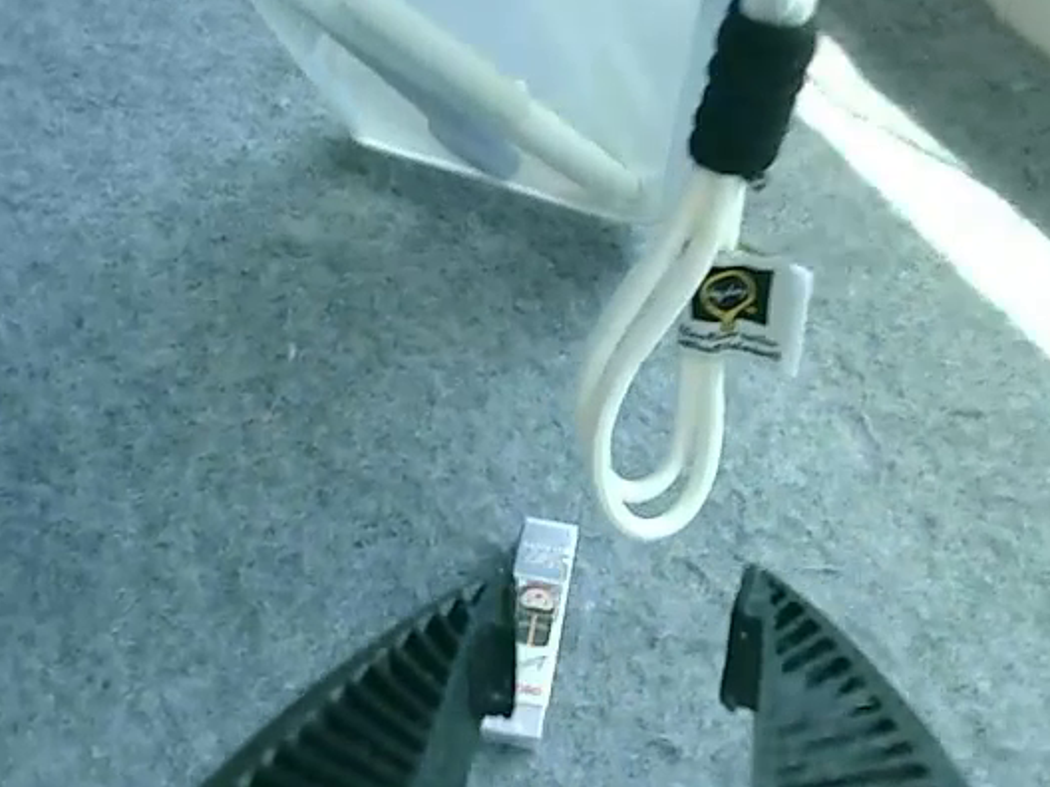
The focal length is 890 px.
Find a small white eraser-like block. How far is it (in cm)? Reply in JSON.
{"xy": [547, 543], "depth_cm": 25.0}
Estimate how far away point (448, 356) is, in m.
0.295
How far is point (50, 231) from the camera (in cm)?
29.9
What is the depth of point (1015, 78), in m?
0.415
